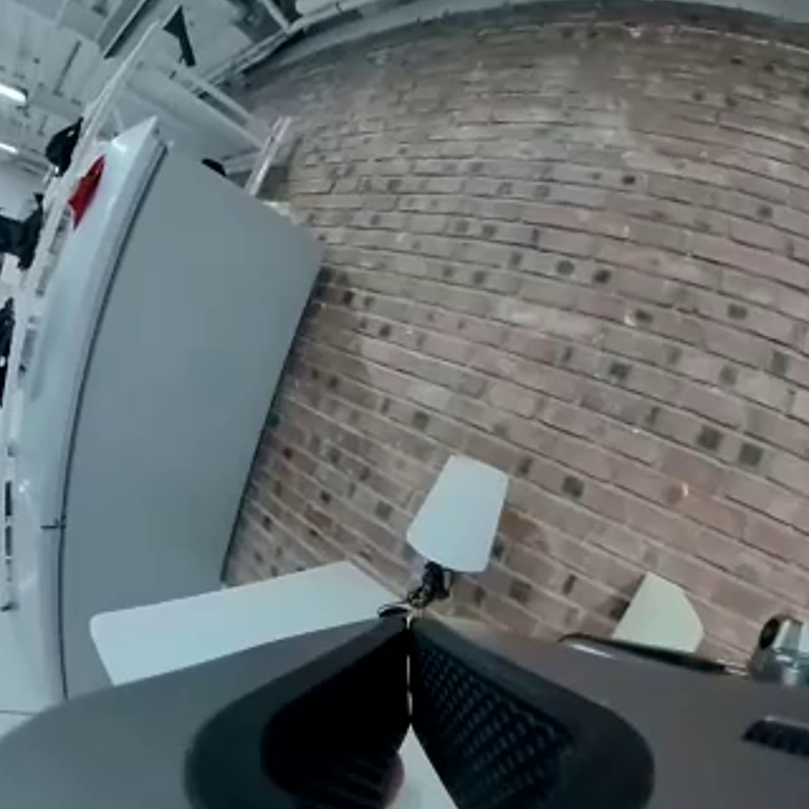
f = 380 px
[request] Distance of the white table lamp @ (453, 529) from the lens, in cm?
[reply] I'd estimate 65.5 cm.
